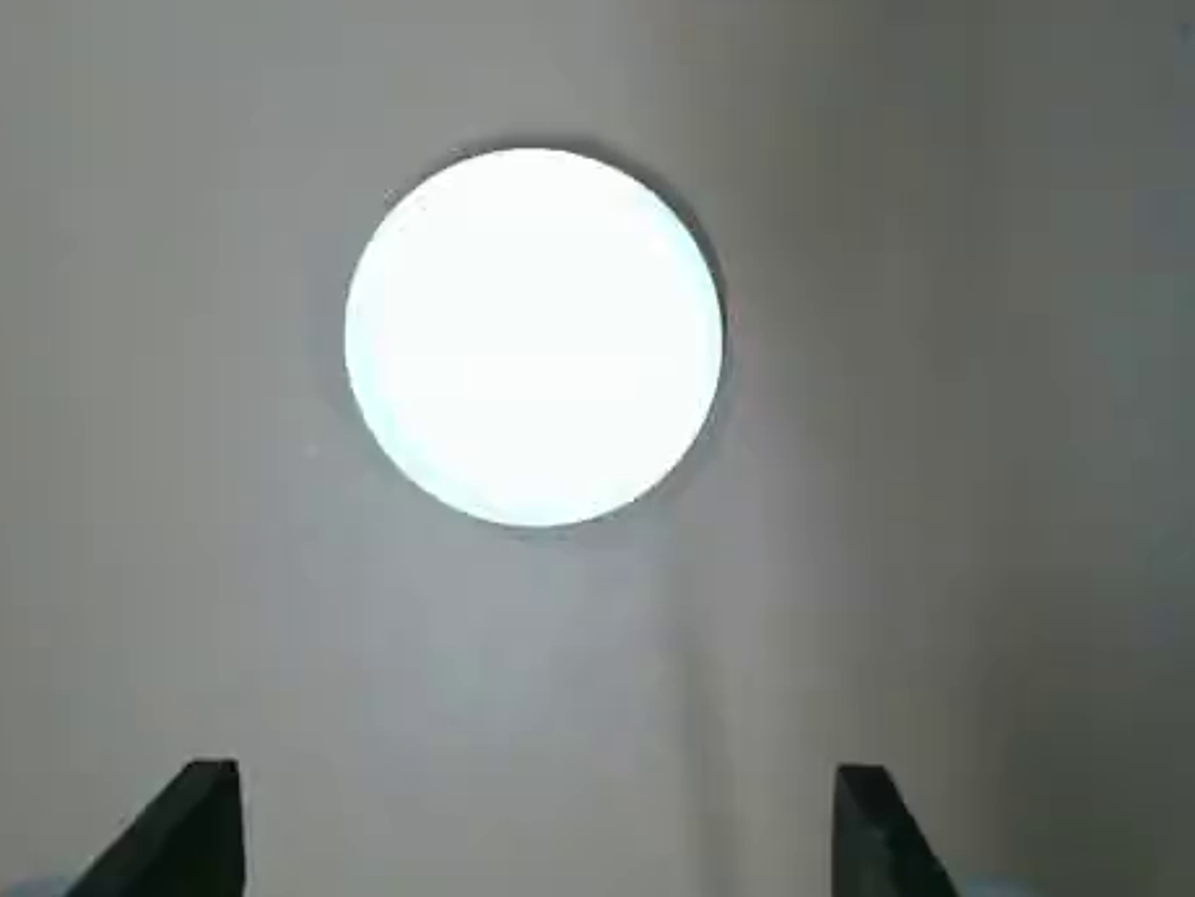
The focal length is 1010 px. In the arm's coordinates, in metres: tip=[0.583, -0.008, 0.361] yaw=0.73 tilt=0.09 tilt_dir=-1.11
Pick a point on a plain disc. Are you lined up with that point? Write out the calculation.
Plain disc: pixel (533, 336)
Where the gripper would land: (609, 402)
Error right in the image ≈ -0.037 m
Error up in the image ≈ 0.032 m
Image right, in the arm's axes = (cos(yaw), sin(yaw)) = (cos(0.73), sin(0.73)) = (0.745, 0.667)
Image up, in the arm's axes = (-sin(yaw), cos(yaw)) = (-0.667, 0.745)
Move = error right × image right + error up × image up = -0.037 × (0.745, 0.667) + 0.032 × (-0.667, 0.745) = (-0.049, -0.001) m
New position = tip + move = (0.583, -0.008) + (-0.049, -0.001) = (0.534, -0.009) m
Distance to move = √((-0.049)² + (-0.001)²) = 0.049 m
Lined up (within 0.02 m)? 0.049 ≥ 0.02, so no
